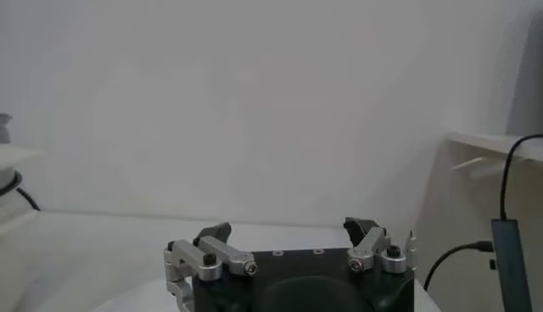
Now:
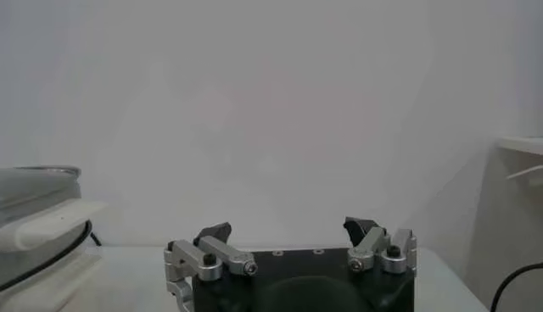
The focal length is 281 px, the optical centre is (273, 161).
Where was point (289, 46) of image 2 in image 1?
[261, 17]
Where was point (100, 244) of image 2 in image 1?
[37, 208]
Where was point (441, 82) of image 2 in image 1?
[403, 72]
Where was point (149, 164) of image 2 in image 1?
[102, 127]
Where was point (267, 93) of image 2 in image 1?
[234, 64]
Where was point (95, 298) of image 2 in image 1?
[27, 263]
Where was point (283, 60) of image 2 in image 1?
[253, 31]
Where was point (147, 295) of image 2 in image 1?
[88, 262]
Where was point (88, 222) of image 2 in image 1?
[18, 174]
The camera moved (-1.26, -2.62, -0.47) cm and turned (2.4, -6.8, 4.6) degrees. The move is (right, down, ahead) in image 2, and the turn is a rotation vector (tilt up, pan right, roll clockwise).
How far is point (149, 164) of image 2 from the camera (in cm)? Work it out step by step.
In image 1: (102, 127)
Lens distortion: small
Corrected for the turn = (102, 127) rotated by (-2.4, 6.8, -4.6) degrees = (144, 152)
Parallax in y = 152 − 164 = -12 px
Pixels from centre = 152 − 161 = -9 px
Depth = (focal length × move down − pixels from centre × move ahead) / parallax = (281 × (-2.62) − (-9) × (-0.47)) / (-12) = (-736.22 − 4.23) / (-12) = -740.45 / (-12) = 61.7 cm
